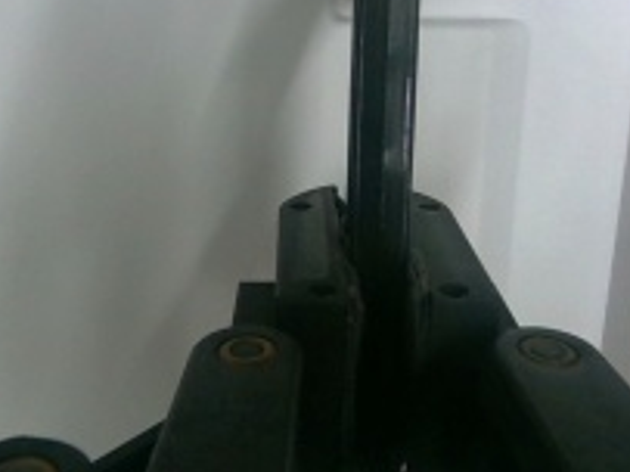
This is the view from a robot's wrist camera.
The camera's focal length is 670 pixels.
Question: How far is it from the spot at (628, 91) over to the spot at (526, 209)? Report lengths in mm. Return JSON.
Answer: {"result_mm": 40}

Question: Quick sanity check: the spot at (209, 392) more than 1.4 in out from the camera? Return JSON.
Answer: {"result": true}

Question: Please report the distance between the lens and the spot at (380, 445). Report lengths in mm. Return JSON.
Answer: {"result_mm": 87}

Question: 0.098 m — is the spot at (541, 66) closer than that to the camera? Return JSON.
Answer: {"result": false}

